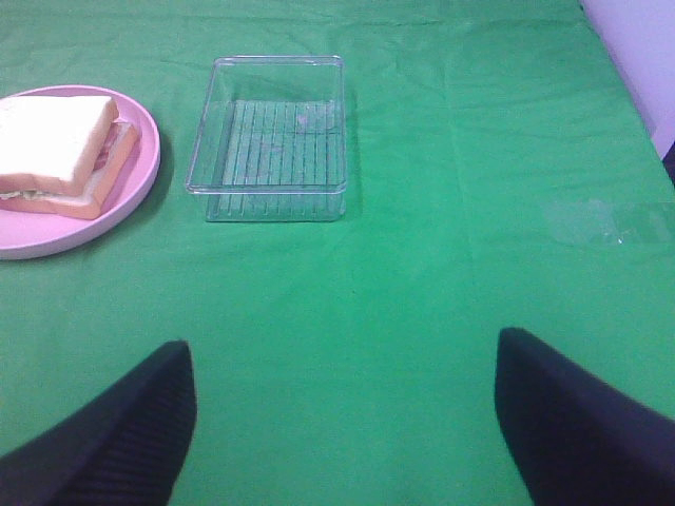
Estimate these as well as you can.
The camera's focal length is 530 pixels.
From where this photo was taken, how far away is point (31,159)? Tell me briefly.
The depth of point (31,159) is 43.3 cm.

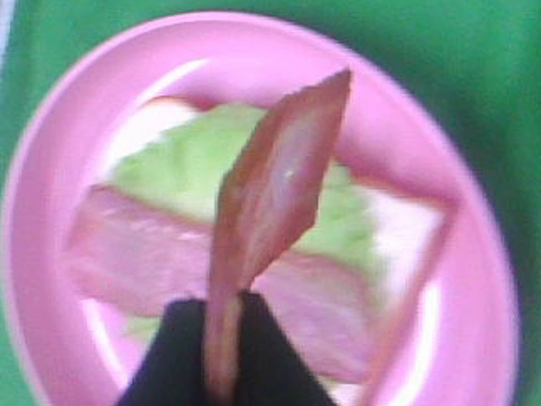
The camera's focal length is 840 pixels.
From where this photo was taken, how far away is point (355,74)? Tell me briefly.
The depth of point (355,74) is 30.8 cm.

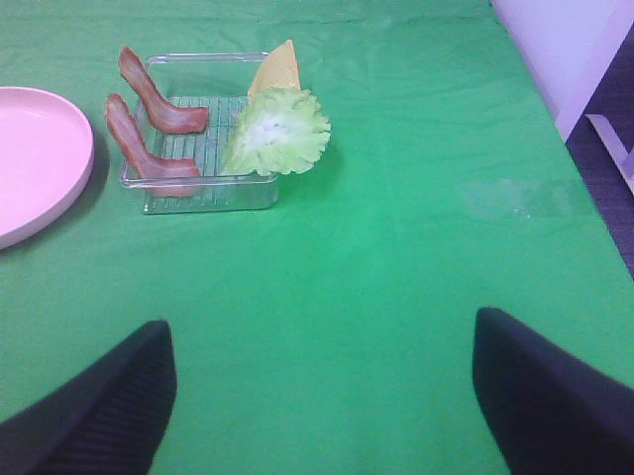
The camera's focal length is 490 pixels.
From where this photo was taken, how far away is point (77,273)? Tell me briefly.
The depth of point (77,273) is 40.5 cm.

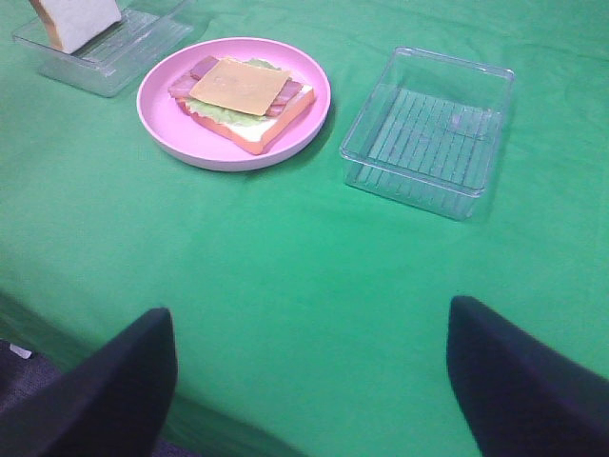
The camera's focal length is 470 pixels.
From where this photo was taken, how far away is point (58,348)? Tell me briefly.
The depth of point (58,348) is 40.8 cm.

